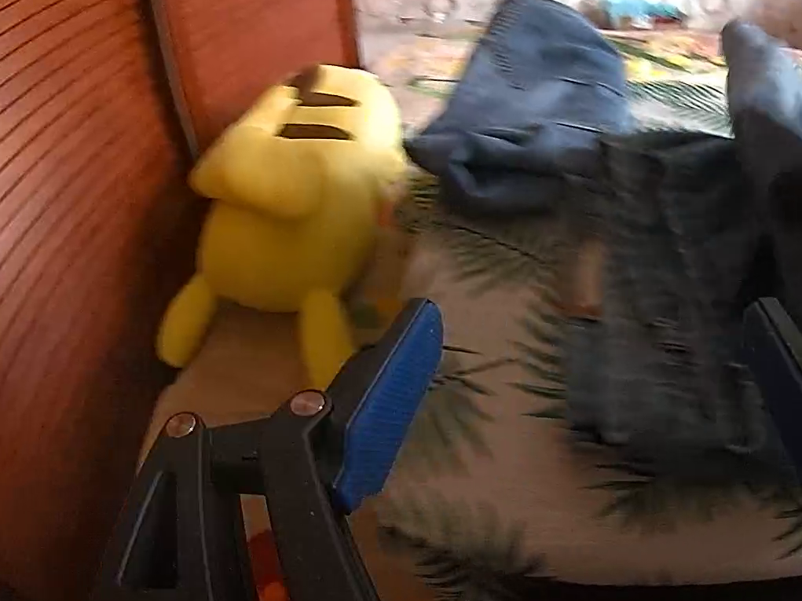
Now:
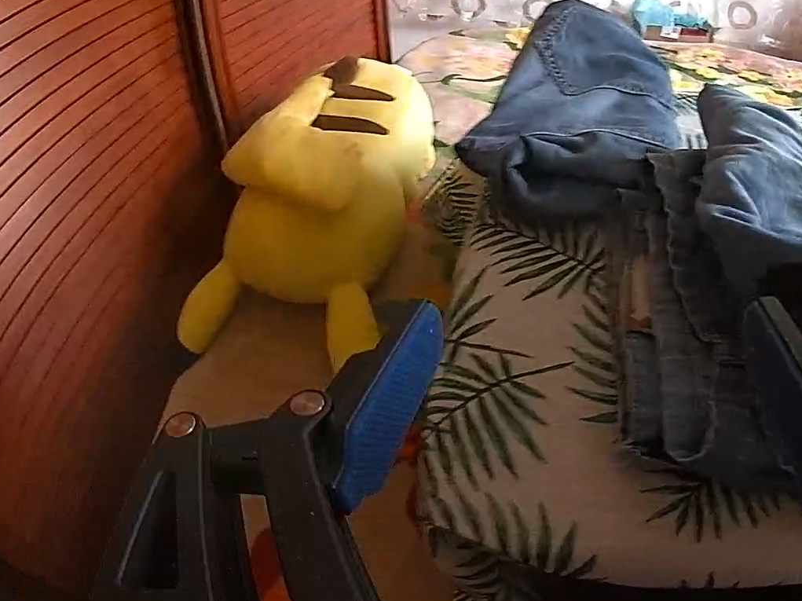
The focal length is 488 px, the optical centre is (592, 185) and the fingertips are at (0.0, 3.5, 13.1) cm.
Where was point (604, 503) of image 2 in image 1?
[551, 500]
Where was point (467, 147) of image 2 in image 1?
[417, 147]
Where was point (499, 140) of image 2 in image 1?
[446, 138]
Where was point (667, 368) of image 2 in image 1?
[612, 357]
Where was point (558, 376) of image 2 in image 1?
[505, 372]
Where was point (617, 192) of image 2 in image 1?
[565, 183]
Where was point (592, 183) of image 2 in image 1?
[538, 175]
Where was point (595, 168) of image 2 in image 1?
[540, 160]
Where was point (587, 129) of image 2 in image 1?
[535, 121]
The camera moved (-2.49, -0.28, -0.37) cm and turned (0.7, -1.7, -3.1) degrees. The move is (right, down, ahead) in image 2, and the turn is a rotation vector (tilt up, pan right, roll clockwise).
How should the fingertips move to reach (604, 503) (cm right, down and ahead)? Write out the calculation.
Same point in image 1: (551, 500)
Lens distortion: too large to triangulate
Estimated depth: about 17.8 cm
Right of the camera: about 0.5 cm
Down from the camera: about 13.7 cm
Offset = (right, down, depth) - fingertips = (0.5, 13.7, 17.8) - (0.0, 3.5, 13.1) = (0.5, 10.2, 4.7) cm
Between the fingers? no
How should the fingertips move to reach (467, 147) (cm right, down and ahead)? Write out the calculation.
Same point in image 1: (417, 147)
Lens distortion: too large to triangulate
Estimated depth: about 32.2 cm
Right of the camera: about -8.5 cm
Down from the camera: about -2.6 cm
Offset = (right, down, depth) - fingertips = (-8.5, -2.6, 32.2) - (0.0, 3.5, 13.1) = (-8.5, -6.1, 19.1) cm
Between the fingers? no
